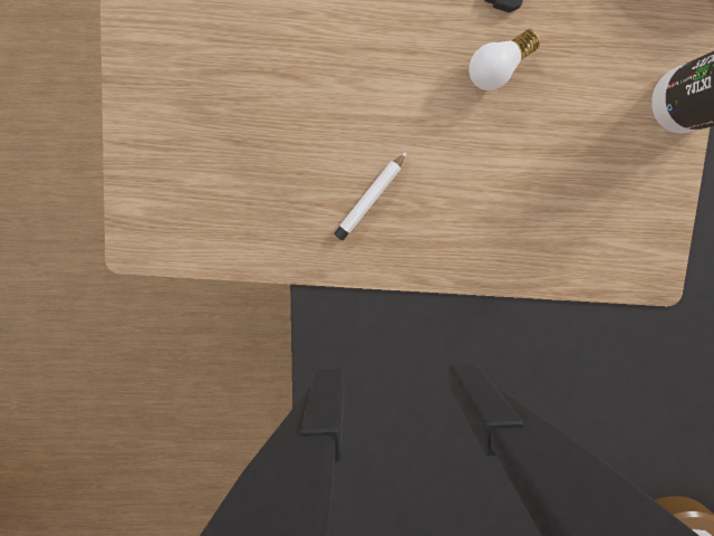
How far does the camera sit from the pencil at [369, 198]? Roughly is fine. 338 millimetres
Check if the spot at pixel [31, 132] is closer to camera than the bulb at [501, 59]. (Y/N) N
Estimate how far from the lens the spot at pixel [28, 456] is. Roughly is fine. 1164 millimetres
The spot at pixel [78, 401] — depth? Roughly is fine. 1143 millimetres
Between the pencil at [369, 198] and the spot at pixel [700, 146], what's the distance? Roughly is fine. 274 millimetres
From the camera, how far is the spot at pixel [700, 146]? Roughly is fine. 343 millimetres
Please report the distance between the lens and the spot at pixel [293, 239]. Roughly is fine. 352 millimetres
